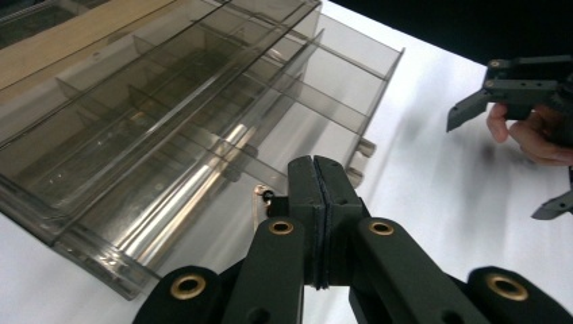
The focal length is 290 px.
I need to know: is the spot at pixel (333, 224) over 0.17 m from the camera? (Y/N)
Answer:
N.
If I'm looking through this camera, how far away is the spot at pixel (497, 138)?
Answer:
The distance between the lens and the spot at pixel (497, 138) is 27.0 cm.
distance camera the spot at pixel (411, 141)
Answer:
The z-distance from the camera to the spot at pixel (411, 141) is 30.9 cm.
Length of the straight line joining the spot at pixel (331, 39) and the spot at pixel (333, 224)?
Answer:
The distance of the spot at pixel (331, 39) from the spot at pixel (333, 224) is about 21.0 cm.
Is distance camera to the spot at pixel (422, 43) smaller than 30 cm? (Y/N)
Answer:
N.
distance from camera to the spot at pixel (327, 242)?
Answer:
The estimated depth of the spot at pixel (327, 242) from the camera is 8.2 cm.
